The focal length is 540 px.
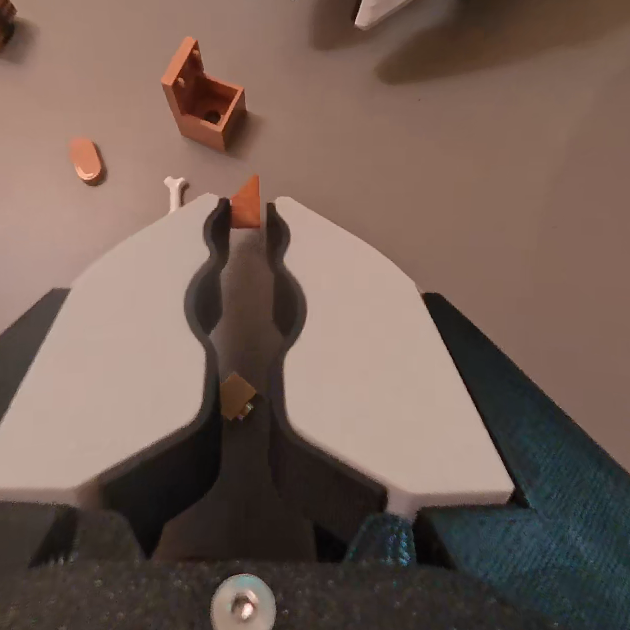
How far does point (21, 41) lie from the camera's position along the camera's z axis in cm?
16.0

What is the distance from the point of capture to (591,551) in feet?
0.218

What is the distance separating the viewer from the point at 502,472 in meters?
0.072

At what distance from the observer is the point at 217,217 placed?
11.4cm

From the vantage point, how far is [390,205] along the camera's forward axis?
0.159 metres

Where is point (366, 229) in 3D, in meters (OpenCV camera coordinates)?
(0.014, -0.026, 0.158)

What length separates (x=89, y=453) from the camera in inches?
2.64

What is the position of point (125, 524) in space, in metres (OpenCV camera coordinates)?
(-0.021, 0.022, 0.060)

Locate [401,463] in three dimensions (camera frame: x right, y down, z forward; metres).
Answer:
(0.010, 0.017, 0.072)

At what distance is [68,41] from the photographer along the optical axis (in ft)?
0.527

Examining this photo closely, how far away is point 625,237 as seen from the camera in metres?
0.162

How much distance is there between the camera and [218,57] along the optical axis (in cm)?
16.3
